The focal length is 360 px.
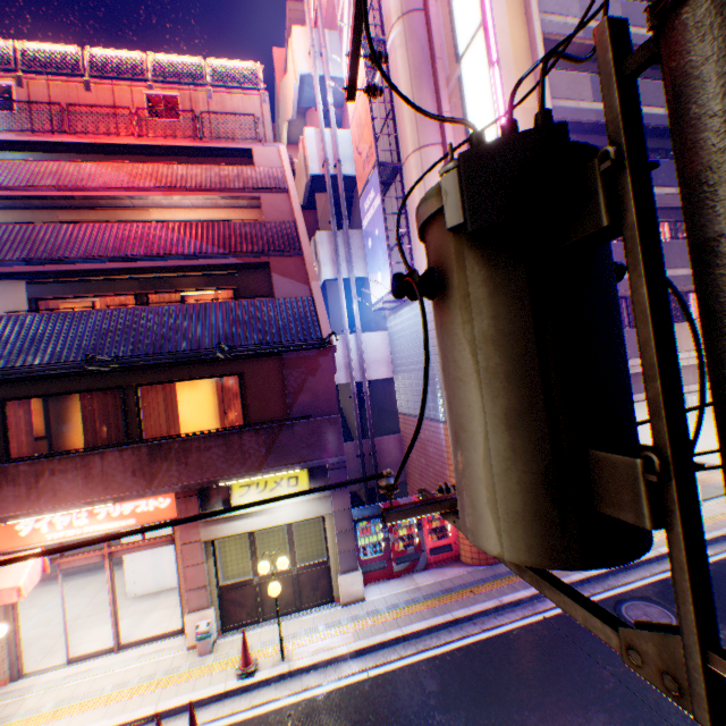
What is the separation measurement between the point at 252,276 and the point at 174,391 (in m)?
4.57

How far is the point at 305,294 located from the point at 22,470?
7.72 meters

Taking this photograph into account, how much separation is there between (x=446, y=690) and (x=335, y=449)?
547 centimetres

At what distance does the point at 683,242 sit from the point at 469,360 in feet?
58.3

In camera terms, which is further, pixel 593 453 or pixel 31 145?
pixel 31 145

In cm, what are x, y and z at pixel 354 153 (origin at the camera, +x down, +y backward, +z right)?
(-870, -1509, -35)

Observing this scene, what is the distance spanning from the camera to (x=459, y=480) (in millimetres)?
1681

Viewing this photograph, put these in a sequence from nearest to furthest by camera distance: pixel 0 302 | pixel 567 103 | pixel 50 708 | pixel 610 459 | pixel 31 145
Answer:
pixel 610 459, pixel 50 708, pixel 0 302, pixel 567 103, pixel 31 145

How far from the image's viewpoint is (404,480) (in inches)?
632

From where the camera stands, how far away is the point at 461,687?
7.44m

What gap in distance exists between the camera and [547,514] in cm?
137

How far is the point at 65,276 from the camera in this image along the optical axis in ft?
36.0

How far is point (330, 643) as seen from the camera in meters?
8.82

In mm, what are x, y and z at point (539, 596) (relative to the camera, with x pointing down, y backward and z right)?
(6322, -9844, 4783)

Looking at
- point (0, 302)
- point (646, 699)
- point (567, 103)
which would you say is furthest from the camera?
point (567, 103)

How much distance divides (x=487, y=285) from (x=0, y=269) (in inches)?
526

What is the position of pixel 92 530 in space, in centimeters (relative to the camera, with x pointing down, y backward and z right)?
(414, -898, -669)

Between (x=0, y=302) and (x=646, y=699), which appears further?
(x=0, y=302)

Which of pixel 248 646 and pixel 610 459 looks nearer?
pixel 610 459

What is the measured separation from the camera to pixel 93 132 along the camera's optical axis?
1502 cm

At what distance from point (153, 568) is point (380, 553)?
7.69 metres

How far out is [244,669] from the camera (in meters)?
8.16

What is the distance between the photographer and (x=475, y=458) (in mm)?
1547
